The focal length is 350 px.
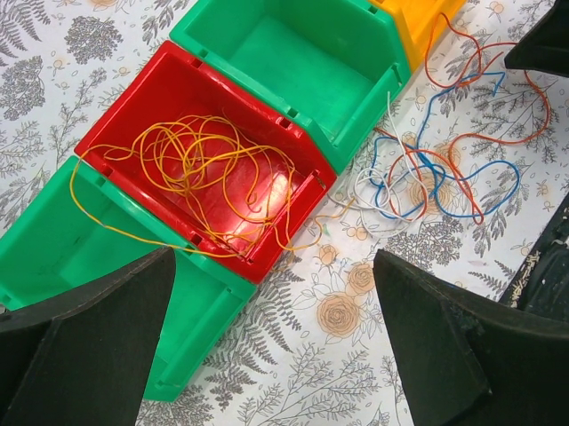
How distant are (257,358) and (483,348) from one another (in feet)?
0.91

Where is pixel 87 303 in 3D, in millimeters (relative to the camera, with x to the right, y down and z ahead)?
(-47, 22, 85)

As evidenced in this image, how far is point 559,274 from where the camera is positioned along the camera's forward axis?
329 mm

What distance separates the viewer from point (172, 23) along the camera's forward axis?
37.3cm

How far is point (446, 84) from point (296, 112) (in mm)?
187

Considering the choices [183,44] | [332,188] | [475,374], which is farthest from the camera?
[332,188]

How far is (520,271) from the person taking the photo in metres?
0.33

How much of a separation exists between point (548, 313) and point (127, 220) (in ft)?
1.35

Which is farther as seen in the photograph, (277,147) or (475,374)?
(277,147)

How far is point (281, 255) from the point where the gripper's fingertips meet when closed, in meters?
0.16

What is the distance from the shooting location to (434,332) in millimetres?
93

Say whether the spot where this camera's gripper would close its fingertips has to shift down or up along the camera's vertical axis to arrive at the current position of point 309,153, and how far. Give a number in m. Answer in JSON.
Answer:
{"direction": "up", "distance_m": 0.068}

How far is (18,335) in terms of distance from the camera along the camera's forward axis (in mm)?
60

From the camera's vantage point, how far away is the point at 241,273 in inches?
11.14

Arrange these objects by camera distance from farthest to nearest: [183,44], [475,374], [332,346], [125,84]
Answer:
[125,84]
[332,346]
[183,44]
[475,374]

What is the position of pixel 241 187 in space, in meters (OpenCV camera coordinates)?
(-0.035, -0.028, 0.341)

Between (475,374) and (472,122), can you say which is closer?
(475,374)

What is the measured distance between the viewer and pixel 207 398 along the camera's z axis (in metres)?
0.32

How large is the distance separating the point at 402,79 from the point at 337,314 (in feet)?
0.74

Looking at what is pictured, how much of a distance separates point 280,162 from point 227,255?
118 millimetres

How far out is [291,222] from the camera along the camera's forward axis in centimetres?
29.8

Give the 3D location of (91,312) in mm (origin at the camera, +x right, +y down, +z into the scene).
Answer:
(-45, 23, 84)

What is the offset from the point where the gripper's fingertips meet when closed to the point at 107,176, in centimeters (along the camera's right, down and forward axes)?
(-13.0, -4.9, 11.9)

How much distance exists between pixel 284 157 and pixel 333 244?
95mm

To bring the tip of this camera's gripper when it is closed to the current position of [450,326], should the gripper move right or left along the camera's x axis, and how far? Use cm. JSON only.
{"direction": "right", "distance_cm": 4.4}

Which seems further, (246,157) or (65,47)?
(65,47)

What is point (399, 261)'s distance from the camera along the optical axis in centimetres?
12.6
